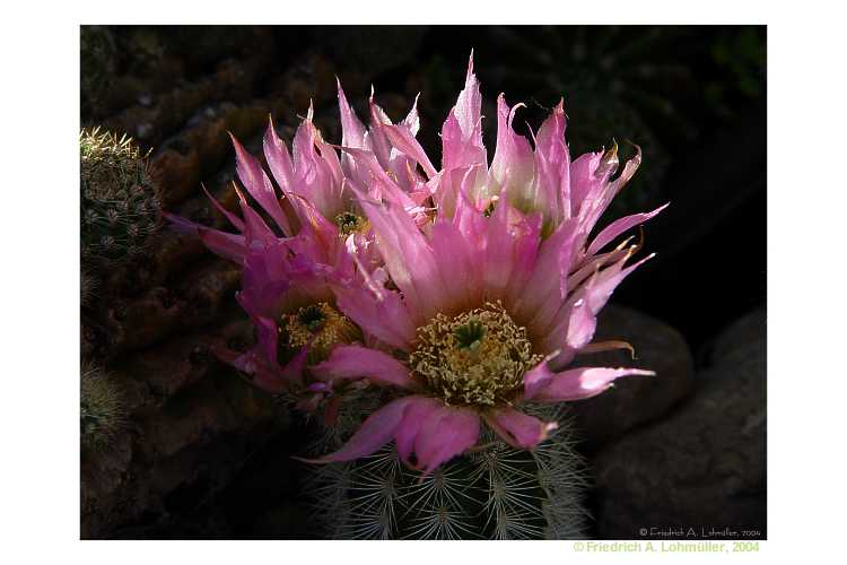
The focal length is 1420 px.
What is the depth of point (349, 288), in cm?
37.3
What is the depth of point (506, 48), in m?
0.624
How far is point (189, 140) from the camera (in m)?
0.491
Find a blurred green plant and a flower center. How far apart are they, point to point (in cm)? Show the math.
Blurred green plant: pixel (115, 198), depth ≈ 41.8 cm
Flower center: pixel (473, 356), depth ≈ 38.8 cm
Difference across the image ≈ 11.3 cm
Depth difference = 41.8 − 38.8 = 3.0 cm
Distance = √(difference across the image² + depth difference²) = √(11.3² + 3.0²) = 11.7 cm
